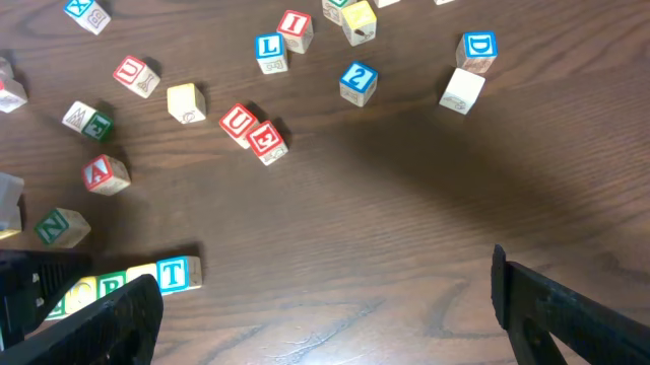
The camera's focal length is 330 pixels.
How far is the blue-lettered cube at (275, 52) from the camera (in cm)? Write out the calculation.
Actual size ≈ 3.3 cm
Opposite edges: (256, 56), (286, 51)
Size in the image = sqrt((286 - 256)^2 + (56 - 51)^2) = 30 px
Distance = focal length * actual size / size in the image = 330 * 3.3 / 30 = 36.3 cm
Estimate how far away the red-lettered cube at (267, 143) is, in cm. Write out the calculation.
Actual size ≈ 3.9 cm
Opposite edges: (256, 127), (277, 159)
Size in the image = sqrt((277 - 256)^2 + (159 - 127)^2) = 38 px
Distance = focal length * actual size / size in the image = 330 * 3.9 / 38 = 33.9 cm
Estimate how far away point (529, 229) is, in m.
0.314
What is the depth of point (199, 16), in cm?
41.6
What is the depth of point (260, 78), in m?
0.384
